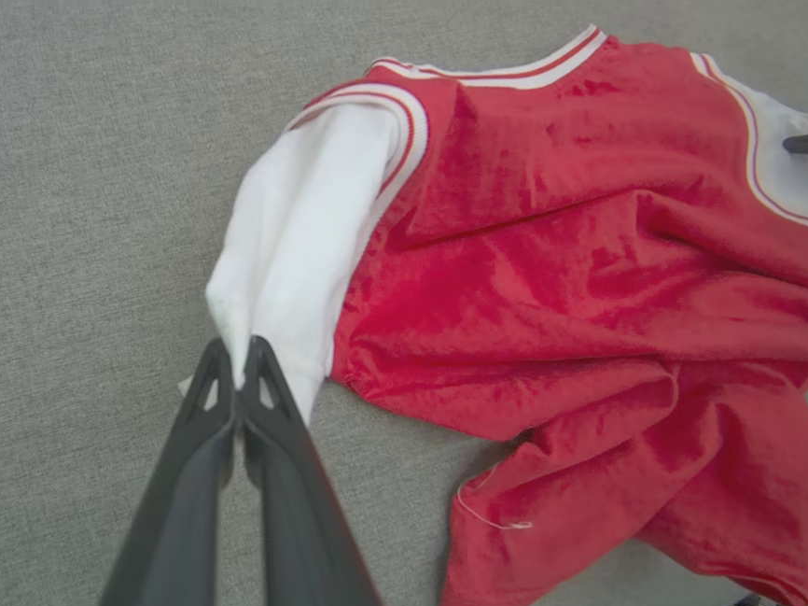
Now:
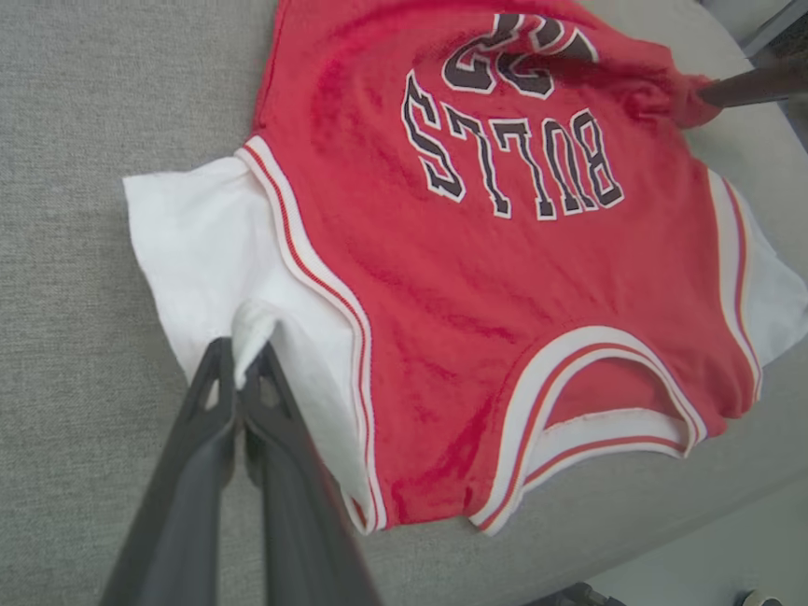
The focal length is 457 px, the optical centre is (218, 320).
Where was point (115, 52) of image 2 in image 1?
[196, 252]
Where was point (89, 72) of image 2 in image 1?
[178, 282]
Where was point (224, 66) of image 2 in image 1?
hidden
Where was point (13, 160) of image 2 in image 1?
[136, 393]
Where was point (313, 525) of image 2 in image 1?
on the gripper
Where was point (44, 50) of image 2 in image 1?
[135, 272]
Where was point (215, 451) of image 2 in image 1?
on the gripper
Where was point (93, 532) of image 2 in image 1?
out of view
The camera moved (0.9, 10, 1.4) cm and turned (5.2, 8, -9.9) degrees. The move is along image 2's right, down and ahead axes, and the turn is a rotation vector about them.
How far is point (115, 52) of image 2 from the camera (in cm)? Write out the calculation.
Same point in image 1: (196, 252)
Lens distortion: small
With the camera's turn undone = (196, 252) rotated by (-5.2, -8, 9.9) degrees = (141, 285)
Disparity in y = 285 − 52 = 233 px
Pixels from centre = 285 − 320 = -35 px
Depth = (focal length × move down − pixels from centre × move ahead) ÷ disparity = (457 × 10 − (-35) × 1.4) ÷ 233 = (4570 − (-49)) ÷ 233 = 4619 ÷ 233 = 19.8 cm
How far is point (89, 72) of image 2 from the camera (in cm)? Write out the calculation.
Same point in image 1: (178, 282)
Lens distortion: small
With the camera's turn undone = (178, 282) rotated by (-5.2, -8, 9.9) degrees = (117, 311)
Disparity in y = 311 − 72 = 239 px
Pixels from centre = 311 − 320 = -9 px
Depth = (focal length × move down − pixels from centre × move ahead) ÷ disparity = (457 × 10 − (-9) × 1.4) ÷ 239 = (4570 − (-12.6)) ÷ 239 = 4582.6 ÷ 239 = 19.2 cm
